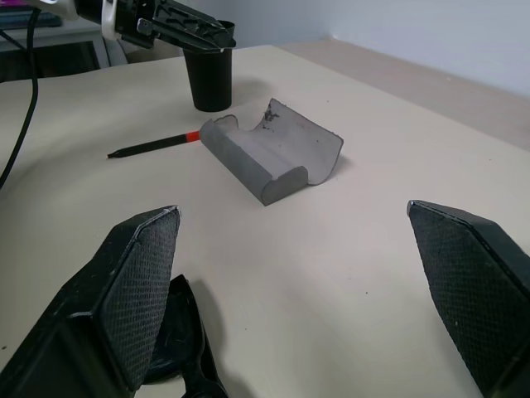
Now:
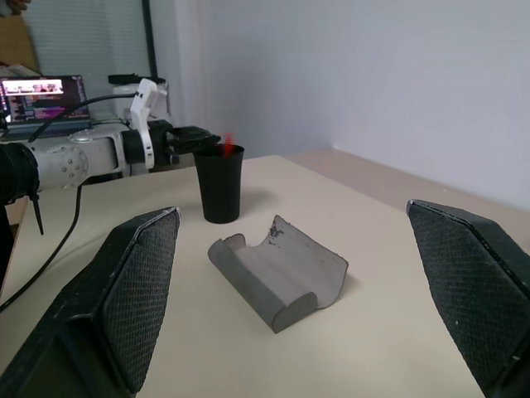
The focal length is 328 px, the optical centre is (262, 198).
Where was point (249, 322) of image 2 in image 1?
[241, 196]
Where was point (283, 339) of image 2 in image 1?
[272, 212]
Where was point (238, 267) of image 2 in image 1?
[229, 145]
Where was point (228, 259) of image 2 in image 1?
[219, 139]
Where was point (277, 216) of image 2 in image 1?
[272, 100]
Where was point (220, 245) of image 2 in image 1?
[211, 126]
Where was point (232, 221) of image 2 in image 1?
[224, 109]
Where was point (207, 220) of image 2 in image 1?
[198, 108]
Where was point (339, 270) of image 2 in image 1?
[334, 148]
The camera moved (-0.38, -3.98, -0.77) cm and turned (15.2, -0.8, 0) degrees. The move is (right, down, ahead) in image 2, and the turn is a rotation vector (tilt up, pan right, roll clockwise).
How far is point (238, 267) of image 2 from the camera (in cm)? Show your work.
In image 1: (229, 145)
Lens distortion: small
Without the rotation = (229, 145) rotated by (-15.2, 0.8, 0) degrees = (234, 233)
Shift in y = 233 − 267 = -34 px
Pixels from centre = 233 − 198 = 35 px
Depth = (focal length × move down − pixels from centre × move ahead) ÷ shift = (328 × (-3.98) − 35 × (-0.77)) ÷ (-34) = (-1305.44 − (-26.95)) ÷ (-34) = -1278.49 ÷ (-34) = 37.6 cm
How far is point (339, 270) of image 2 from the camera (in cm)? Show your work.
In image 1: (334, 148)
Lens distortion: small
Without the rotation = (334, 148) rotated by (-15.2, 0.8, 0) degrees = (338, 236)
Shift in y = 236 − 270 = -34 px
Pixels from centre = 236 − 198 = 38 px
Depth = (focal length × move down − pixels from centre × move ahead) ÷ shift = (328 × (-3.98) − 38 × (-0.77)) ÷ (-34) = (-1305.44 − (-29.26)) ÷ (-34) = -1276.18 ÷ (-34) = 37.5 cm
